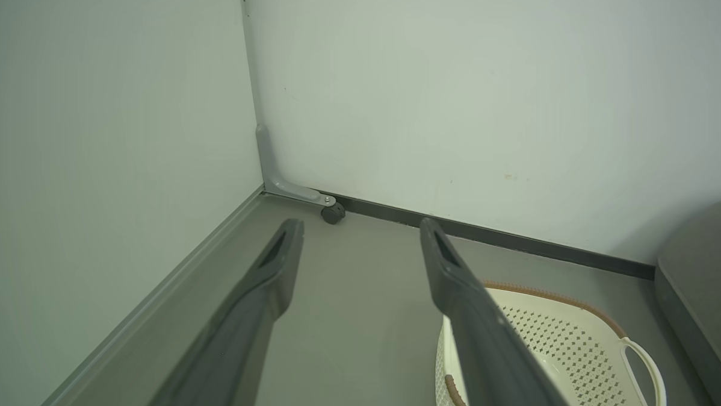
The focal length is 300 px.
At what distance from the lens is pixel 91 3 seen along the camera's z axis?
349mm

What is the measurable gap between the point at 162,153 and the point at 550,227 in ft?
2.853

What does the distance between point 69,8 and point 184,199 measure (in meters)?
0.329

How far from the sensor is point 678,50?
1.587ft

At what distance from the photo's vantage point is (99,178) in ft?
1.319

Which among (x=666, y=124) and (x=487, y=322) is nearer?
(x=487, y=322)

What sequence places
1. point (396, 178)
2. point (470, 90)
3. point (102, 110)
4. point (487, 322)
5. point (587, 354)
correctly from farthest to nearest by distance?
1. point (396, 178)
2. point (470, 90)
3. point (587, 354)
4. point (102, 110)
5. point (487, 322)

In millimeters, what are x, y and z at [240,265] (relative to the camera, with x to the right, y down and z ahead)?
(-283, 148, 685)

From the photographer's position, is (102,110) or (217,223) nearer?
(102,110)

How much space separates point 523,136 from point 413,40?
1.011 ft

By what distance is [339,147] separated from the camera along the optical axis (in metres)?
0.780

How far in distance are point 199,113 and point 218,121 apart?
57 millimetres

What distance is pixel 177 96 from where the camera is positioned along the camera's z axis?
507 mm

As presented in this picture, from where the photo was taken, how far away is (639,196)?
63.4cm

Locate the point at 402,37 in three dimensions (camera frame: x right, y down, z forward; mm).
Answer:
(84, -331, 602)

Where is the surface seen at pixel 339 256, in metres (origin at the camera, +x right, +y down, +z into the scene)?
(-0.053, 0.135, 0.734)

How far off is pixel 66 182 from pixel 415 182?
667 millimetres

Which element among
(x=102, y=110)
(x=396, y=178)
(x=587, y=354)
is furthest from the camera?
(x=396, y=178)

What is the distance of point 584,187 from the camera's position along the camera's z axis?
0.660m

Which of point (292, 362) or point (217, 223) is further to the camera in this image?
point (217, 223)

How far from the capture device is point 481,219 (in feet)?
2.566

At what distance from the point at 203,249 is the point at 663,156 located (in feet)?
3.264

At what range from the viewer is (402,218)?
842mm
